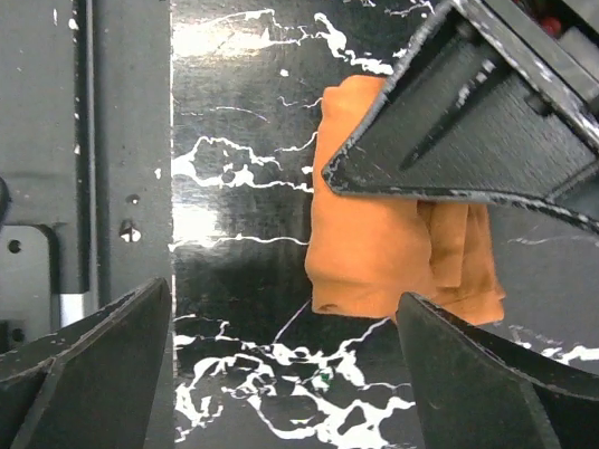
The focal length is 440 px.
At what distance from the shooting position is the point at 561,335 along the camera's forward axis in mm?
234

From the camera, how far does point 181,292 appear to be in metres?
0.209

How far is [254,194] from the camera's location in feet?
0.697

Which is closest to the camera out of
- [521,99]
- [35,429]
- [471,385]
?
[35,429]

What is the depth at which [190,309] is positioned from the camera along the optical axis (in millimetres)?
209

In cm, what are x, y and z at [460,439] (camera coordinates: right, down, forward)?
(3.5, 4.7, 9.4)

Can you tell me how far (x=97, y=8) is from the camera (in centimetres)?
21.8

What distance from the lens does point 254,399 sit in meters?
0.213

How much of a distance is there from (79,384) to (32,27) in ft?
0.604

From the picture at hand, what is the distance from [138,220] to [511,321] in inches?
7.93

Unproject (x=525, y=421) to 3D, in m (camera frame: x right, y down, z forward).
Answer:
(0.036, 0.031, 0.069)

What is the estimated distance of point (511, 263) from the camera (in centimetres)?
23.0

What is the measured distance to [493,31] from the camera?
120mm

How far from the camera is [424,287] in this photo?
180mm

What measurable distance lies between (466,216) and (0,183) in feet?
0.688

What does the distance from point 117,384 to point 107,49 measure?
180mm

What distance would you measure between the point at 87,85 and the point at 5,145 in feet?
0.157

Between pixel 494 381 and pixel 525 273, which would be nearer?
pixel 494 381

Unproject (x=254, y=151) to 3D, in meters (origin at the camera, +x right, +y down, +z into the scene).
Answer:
(-0.022, -0.035, 0.212)

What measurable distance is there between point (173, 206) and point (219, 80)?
63mm

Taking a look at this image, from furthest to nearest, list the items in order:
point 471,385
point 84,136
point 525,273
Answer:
point 525,273 → point 84,136 → point 471,385

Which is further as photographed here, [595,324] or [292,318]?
[595,324]

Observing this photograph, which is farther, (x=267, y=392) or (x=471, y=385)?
(x=267, y=392)
